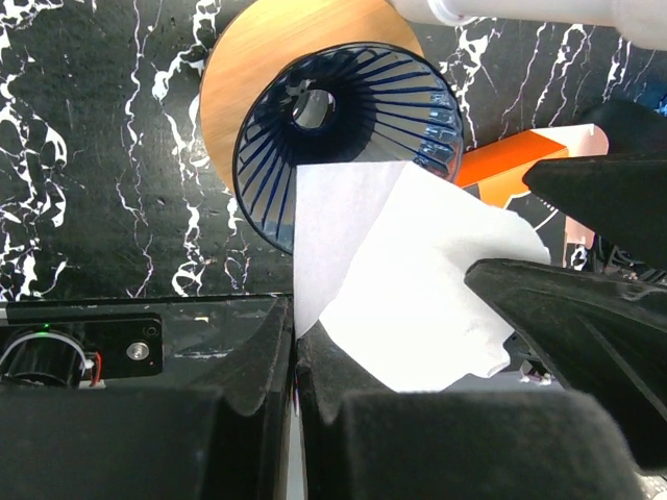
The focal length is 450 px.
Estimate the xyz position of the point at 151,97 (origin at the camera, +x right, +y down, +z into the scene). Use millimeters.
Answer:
(-135, -113, 325)

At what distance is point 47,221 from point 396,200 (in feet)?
1.018

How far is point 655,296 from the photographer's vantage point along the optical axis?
0.123 meters

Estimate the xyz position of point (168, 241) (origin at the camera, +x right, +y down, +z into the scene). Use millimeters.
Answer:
(-143, -8, 380)

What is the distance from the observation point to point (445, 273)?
0.541 ft

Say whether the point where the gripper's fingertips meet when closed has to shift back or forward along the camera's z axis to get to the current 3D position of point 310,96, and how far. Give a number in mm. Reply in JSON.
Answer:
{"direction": "forward", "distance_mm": 87}

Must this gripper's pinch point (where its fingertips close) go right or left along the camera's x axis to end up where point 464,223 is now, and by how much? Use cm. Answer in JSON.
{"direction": "right", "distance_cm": 5.8}

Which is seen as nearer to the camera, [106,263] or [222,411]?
[222,411]

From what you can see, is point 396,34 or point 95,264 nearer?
point 396,34

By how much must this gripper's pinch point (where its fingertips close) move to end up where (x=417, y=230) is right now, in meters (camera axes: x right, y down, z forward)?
(0.042, -0.026, 0.008)

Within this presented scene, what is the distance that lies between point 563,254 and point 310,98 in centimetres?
40.8

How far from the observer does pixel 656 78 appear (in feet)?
1.537

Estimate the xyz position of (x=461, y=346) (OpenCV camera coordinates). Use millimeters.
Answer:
(47, 36, 170)

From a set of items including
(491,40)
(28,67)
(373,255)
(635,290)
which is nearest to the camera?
(635,290)

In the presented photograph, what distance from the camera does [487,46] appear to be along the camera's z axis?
39.4cm

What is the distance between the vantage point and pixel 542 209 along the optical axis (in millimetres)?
436

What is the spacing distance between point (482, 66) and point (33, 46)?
349 millimetres

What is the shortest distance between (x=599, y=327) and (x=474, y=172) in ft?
0.929

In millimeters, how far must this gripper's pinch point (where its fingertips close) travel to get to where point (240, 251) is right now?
269

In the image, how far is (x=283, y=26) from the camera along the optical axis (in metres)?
0.204

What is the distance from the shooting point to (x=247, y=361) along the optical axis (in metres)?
0.089

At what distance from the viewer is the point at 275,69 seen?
211 millimetres

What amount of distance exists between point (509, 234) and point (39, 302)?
38.0 centimetres

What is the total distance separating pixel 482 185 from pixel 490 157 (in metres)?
0.040

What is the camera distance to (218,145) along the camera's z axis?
218 mm

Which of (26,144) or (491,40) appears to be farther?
(491,40)

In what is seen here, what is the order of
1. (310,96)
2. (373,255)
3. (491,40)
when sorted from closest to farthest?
(373,255) < (310,96) < (491,40)
